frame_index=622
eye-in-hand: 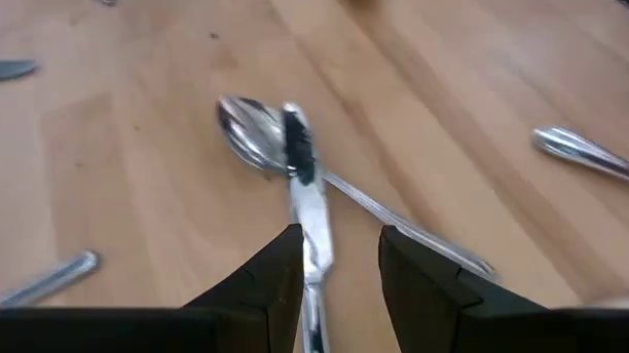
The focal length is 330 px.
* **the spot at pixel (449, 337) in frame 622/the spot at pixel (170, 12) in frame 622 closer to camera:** spot at pixel (449, 337) in frame 622
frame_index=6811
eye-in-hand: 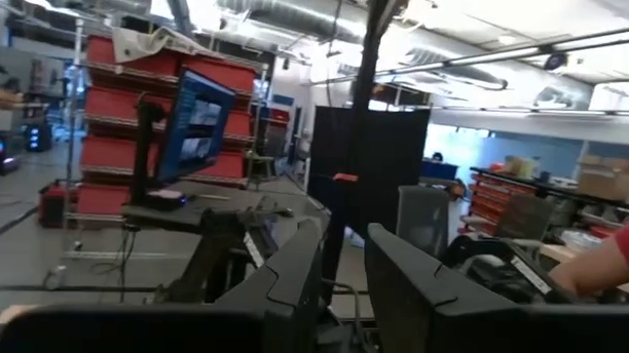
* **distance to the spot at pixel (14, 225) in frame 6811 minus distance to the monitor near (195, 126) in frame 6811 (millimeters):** 1470
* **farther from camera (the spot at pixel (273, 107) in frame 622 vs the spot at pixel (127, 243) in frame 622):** spot at pixel (273, 107) in frame 622
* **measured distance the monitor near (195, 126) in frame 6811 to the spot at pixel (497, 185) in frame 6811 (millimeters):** 3193
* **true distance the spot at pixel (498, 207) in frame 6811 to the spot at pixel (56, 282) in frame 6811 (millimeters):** 3739
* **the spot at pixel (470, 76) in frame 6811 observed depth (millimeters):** 4778
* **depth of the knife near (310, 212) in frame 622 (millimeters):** 178
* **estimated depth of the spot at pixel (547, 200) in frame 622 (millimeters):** 184
